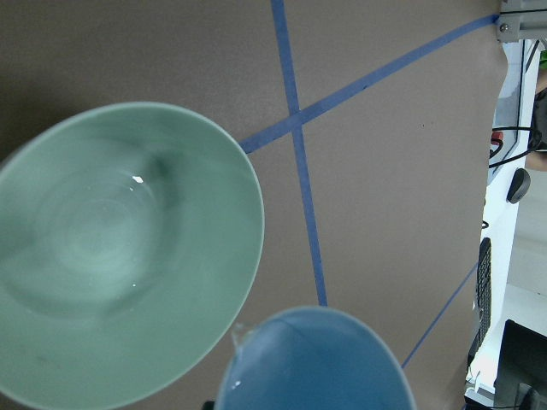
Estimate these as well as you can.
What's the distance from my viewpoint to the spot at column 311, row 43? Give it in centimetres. 25.2 cm
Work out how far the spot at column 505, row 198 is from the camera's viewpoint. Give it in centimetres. 110.8 cm
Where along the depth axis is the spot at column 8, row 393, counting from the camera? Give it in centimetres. 12.0 cm
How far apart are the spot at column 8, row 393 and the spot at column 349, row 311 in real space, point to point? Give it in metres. 0.298 m
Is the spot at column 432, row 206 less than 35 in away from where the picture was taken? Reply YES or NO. YES
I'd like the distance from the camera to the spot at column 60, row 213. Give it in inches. 6.4 in
